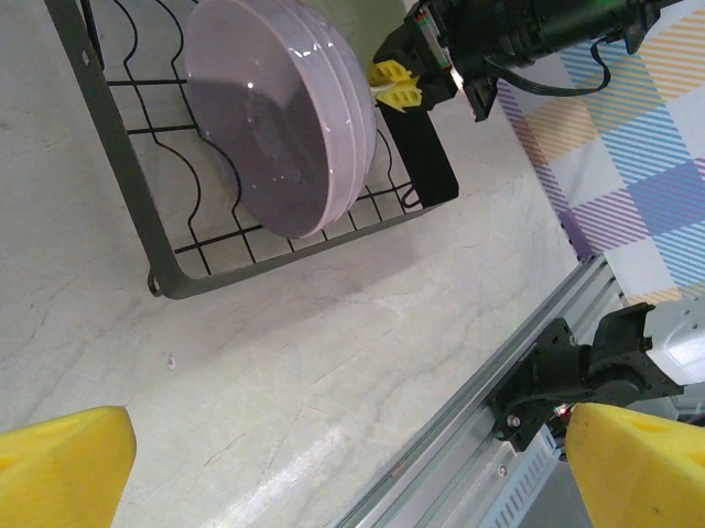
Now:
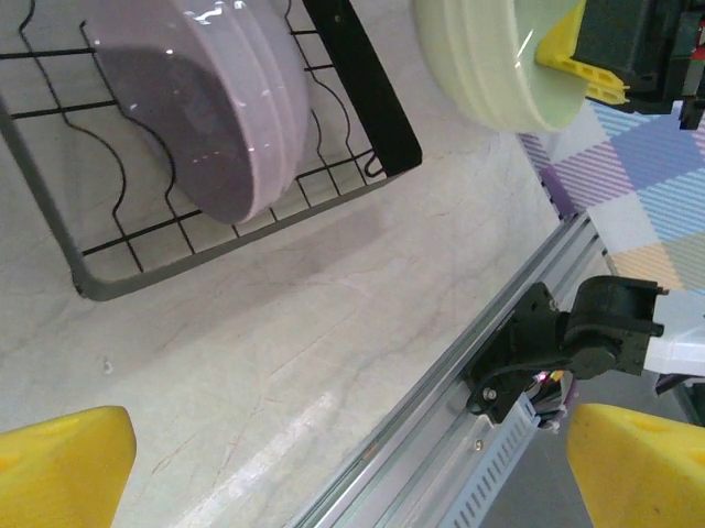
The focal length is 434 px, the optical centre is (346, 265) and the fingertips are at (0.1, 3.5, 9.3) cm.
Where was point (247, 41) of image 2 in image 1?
[336, 76]
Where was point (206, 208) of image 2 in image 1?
[268, 223]
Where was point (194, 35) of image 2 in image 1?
[295, 69]
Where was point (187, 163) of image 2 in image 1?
[252, 183]
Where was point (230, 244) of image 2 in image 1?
[286, 257]
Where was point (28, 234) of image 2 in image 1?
[113, 235]
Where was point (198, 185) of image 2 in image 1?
[263, 202]
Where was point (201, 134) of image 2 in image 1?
[267, 158]
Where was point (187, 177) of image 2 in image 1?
[251, 196]
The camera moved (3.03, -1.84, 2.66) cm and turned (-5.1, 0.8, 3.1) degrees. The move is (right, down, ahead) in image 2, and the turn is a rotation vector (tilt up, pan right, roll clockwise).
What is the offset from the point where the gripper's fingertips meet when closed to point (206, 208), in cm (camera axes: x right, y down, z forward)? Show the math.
Same point in image 1: (268, 223)
Lens distortion: small
With the camera's turn undone = (268, 223) rotated by (5.1, -0.8, -3.1) degrees = (257, 188)
Shift in x = 257 - 206 = 51 px
Pixels from centre = 257 - 346 = -89 px
Depth = (focal length · move right - pixels from centre · move ahead) / shift = (434 · 3.03 - (-89) · 2.66) / 51 = (1315.02 - (-236.74)) / 51 = 1551.76 / 51 = 30.4 cm
Right of the camera = (x - centre x) · depth / focal length = (206 - 346) · 30.4 / 434 = -9.8 cm
Down from the camera = (y - centre y) · depth / focal length = (208 - 265) · 30.4 / 434 = -4.0 cm
From the fingertips = (right, down, depth) - fingertips = (-9.8, -4.0, 30.4) - (0.1, 3.5, 9.3) = (-9.9, -7.5, 21.1) cm
If I closed now, would that point be between the fingertips? no
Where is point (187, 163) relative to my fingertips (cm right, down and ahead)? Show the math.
Same point in image 1: (252, 183)
Lens distortion: small
With the camera's turn undone = (252, 183) rotated by (5.1, -0.8, -3.1) degrees = (238, 147)
Shift in x = 238 - 187 = 51 px
Pixels from centre = 238 - 346 = -108 px
Depth = (focal length · move right - pixels from centre · move ahead) / shift = (434 · 3.03 - (-108) · 2.66) / 51 = (1315.02 - (-287.28)) / 51 = 1602.3 / 51 = 31.4 cm
Right of the camera = (x - centre x) · depth / focal length = (187 - 346) · 31.4 / 434 = -11.5 cm
Down from the camera = (y - centre y) · depth / focal length = (163 - 265) · 31.4 / 434 = -7.4 cm
From the fingertips = (right, down, depth) - fingertips = (-11.5, -7.4, 31.4) - (0.1, 3.5, 9.3) = (-11.6, -10.9, 22.1) cm
If I closed now, would that point be between the fingertips? no
